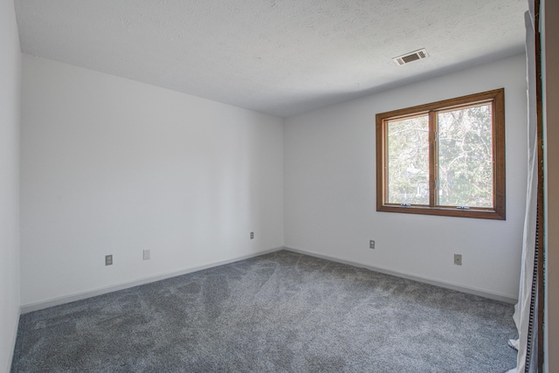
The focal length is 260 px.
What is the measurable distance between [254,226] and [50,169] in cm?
282

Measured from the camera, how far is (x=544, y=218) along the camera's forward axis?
0.97 m

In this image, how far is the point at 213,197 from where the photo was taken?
3.99m

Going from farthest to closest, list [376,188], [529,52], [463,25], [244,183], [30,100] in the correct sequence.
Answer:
[244,183]
[376,188]
[30,100]
[463,25]
[529,52]

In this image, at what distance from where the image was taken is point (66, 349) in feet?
6.33

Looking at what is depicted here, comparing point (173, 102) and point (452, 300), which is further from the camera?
point (173, 102)

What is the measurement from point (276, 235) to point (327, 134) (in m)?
2.04

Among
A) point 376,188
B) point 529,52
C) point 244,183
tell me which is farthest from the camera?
point 244,183

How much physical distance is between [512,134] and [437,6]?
1.59 m

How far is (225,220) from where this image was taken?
414cm

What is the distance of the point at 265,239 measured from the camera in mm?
4730

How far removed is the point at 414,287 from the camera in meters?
3.08

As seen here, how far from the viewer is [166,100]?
11.4 feet

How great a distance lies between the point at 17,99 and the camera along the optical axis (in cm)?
223

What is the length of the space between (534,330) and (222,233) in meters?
3.52

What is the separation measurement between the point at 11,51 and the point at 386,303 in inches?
147

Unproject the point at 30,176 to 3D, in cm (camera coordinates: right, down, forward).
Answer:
(-239, -10, 253)

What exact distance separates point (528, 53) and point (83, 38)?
11.0 ft

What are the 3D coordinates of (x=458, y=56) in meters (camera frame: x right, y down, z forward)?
(1.79, -1.30, 2.63)

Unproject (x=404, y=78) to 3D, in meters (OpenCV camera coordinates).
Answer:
(1.51, -1.31, 3.18)

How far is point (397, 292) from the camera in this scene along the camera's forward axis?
2959mm

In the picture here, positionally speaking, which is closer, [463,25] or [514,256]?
[463,25]

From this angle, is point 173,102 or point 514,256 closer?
point 514,256
